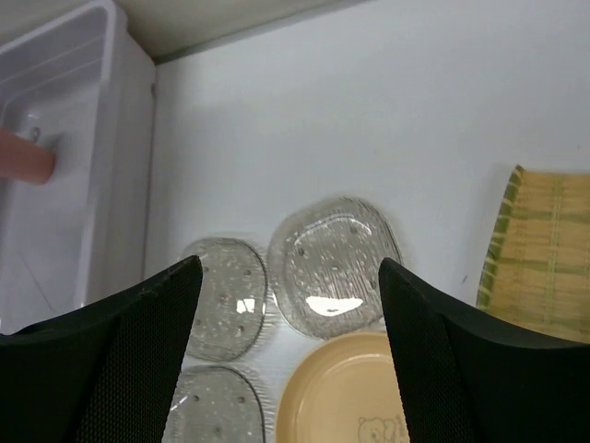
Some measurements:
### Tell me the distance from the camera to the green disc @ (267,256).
I don't see a green disc.

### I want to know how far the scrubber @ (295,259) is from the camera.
The camera can't see the scrubber from here.

### Can the camera see the saucers right now? True or false?
true

